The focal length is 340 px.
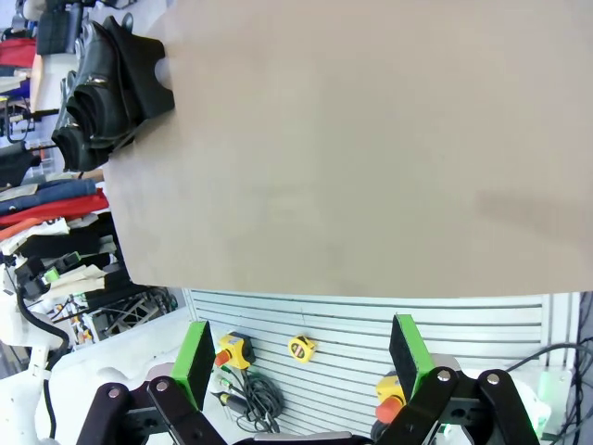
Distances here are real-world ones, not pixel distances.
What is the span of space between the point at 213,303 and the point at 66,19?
3.109 m

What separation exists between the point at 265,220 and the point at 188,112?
0.262m

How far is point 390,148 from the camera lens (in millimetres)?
353

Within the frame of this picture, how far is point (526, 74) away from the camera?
237 mm

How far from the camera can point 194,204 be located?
2.068ft

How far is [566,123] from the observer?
0.224 metres

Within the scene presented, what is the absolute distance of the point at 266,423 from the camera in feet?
2.863

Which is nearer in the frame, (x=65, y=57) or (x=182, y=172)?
(x=182, y=172)

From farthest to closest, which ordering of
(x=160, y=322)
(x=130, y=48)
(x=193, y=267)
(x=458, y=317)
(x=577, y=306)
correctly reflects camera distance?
(x=160, y=322) → (x=193, y=267) → (x=130, y=48) → (x=458, y=317) → (x=577, y=306)

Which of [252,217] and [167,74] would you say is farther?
[167,74]

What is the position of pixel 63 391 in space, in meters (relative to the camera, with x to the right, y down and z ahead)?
(-1.219, 0.857, 1.311)

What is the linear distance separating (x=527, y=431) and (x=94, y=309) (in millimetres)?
3092

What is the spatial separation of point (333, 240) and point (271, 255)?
0.124 m

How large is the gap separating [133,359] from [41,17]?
120.34 inches

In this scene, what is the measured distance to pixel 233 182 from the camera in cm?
53.7

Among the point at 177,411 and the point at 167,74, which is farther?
the point at 167,74

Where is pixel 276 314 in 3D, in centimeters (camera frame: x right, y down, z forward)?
(-4.6, 20.3, 77.1)

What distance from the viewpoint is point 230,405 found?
3.240ft

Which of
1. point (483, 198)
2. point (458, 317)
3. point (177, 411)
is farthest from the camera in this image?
point (458, 317)

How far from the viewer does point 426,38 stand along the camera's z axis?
0.952 feet

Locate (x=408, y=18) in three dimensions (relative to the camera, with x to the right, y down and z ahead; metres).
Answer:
(0.118, -0.222, 0.295)

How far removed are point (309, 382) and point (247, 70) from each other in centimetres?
67.9

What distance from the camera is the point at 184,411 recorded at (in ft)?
0.296
